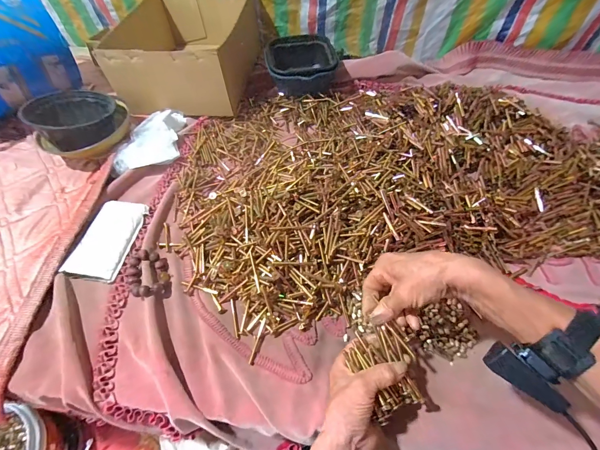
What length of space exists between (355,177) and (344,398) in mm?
353

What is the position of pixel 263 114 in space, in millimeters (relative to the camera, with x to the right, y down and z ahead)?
(-95, -286, 770)

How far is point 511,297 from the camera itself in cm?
29.3

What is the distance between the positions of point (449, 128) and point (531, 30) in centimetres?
43.4

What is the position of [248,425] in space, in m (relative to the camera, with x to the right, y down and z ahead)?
(-0.070, 0.272, 0.403)

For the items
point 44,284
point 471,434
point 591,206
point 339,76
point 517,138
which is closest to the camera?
point 471,434

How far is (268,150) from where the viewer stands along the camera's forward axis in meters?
0.688

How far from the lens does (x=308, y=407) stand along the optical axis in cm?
40.5

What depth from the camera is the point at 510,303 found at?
293 millimetres

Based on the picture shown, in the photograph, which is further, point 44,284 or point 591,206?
point 591,206

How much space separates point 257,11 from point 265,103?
340 millimetres

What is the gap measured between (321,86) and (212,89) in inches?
11.97

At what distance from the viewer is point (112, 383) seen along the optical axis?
1.376 ft

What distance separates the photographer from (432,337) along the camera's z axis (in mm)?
450

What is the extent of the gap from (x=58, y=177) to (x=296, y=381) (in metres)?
0.662

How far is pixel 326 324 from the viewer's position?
0.464m

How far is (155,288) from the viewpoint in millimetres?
472

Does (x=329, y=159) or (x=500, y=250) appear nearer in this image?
(x=500, y=250)

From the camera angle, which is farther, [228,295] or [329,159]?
[329,159]

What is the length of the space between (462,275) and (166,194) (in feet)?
1.780

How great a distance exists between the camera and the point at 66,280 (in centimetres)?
49.3

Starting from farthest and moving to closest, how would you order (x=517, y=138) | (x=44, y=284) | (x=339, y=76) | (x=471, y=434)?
(x=339, y=76) > (x=517, y=138) > (x=44, y=284) > (x=471, y=434)

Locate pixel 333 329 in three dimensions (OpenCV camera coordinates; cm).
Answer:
(5.1, 16.1, 45.9)
